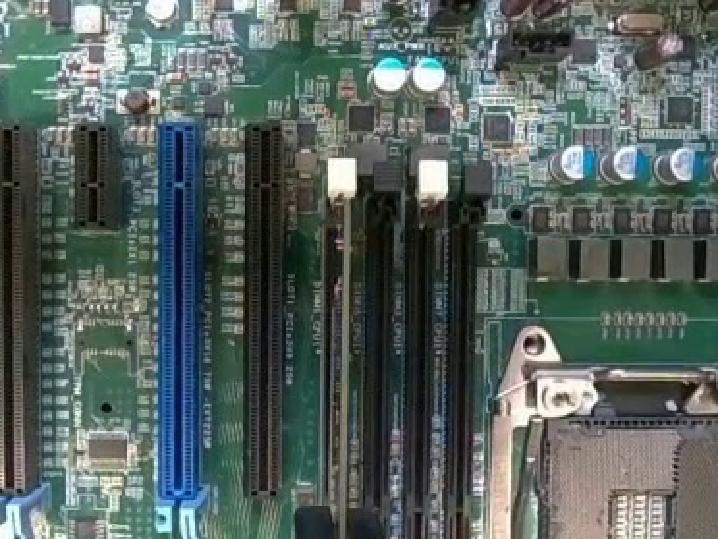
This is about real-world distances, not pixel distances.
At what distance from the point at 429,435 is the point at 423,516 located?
21 mm

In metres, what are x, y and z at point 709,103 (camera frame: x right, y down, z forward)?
(0.087, -0.041, 0.201)

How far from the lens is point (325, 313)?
19.1cm

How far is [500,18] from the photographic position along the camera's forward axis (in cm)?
19.5

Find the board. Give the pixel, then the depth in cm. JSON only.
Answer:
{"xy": [110, 404], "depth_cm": 18.6}

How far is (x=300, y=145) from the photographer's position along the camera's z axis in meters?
0.19

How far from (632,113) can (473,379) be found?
0.254ft

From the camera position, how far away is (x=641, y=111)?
0.20 metres

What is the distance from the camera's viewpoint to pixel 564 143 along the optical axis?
19.7 cm

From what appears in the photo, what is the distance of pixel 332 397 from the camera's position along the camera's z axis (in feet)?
0.62

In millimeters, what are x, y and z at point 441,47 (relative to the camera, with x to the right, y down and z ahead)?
(20, -55, 194)

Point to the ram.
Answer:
(346, 404)

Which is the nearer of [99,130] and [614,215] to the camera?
[99,130]

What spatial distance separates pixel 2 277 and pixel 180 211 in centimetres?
4.6

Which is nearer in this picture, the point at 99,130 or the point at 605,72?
the point at 99,130

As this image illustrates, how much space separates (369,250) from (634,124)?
2.90 inches

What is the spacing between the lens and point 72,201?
185 millimetres

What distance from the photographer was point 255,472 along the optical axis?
0.600 feet
